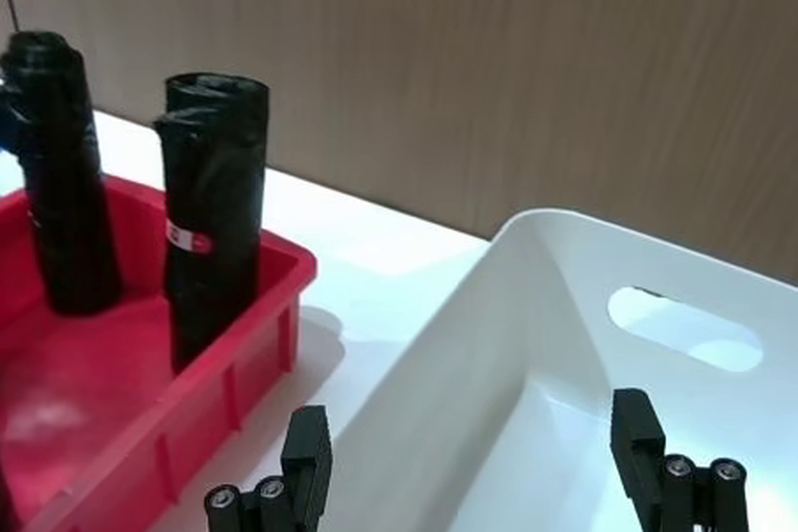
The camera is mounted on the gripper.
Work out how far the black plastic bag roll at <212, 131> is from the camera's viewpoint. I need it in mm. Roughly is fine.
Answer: 307 millimeters
